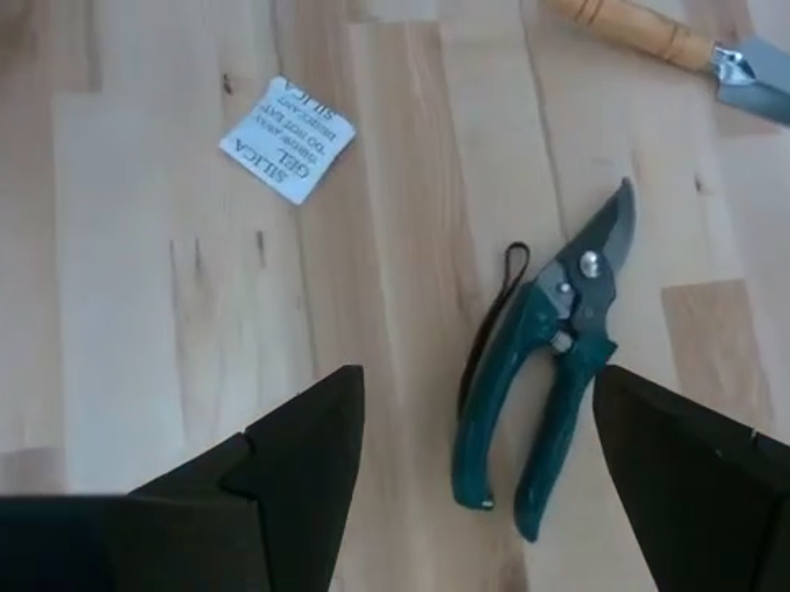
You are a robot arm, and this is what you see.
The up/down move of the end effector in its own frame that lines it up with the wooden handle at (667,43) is 0.088 metres up.
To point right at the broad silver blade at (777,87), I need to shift 0.180 metres to the right and 0.067 metres up.
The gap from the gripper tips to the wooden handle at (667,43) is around 0.258 metres.
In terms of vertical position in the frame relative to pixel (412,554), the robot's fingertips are further up.
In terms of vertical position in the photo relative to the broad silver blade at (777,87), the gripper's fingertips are further down.
